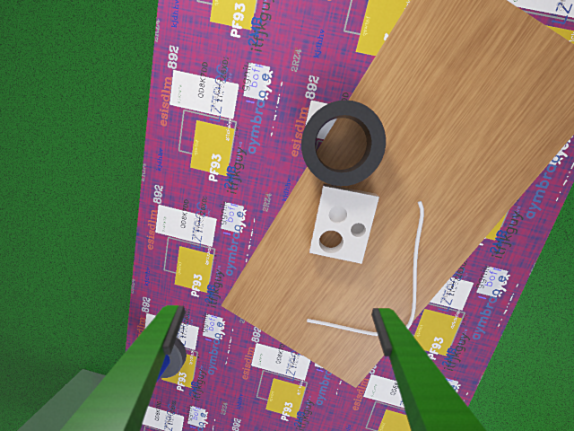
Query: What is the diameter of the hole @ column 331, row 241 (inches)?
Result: 1.5
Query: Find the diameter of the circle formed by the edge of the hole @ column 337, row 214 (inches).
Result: 1.1
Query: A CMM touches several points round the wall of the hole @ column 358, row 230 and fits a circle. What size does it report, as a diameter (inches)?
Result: 0.9
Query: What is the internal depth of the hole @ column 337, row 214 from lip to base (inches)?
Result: 0.3
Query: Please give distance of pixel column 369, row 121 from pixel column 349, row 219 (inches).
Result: 5.6
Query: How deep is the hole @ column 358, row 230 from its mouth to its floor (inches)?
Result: 0.7
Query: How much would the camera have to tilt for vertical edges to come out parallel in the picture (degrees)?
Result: 75
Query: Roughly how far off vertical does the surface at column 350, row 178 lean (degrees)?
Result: 90
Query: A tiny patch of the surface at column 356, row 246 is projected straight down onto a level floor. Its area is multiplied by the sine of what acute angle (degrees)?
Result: 90
